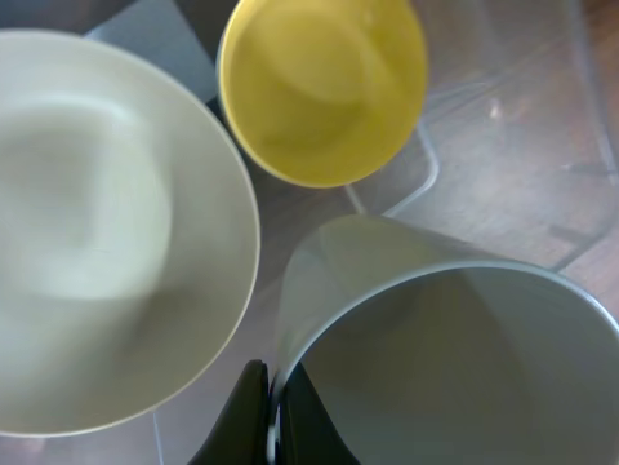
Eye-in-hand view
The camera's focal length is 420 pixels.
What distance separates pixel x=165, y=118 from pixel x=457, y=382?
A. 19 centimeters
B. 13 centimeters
A

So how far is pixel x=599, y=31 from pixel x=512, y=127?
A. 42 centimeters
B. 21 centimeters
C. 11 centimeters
C

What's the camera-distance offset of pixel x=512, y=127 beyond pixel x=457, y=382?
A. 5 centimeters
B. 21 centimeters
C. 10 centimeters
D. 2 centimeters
B

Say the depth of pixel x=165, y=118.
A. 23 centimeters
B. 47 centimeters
A

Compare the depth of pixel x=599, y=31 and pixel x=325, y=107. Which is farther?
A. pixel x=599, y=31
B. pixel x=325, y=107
A

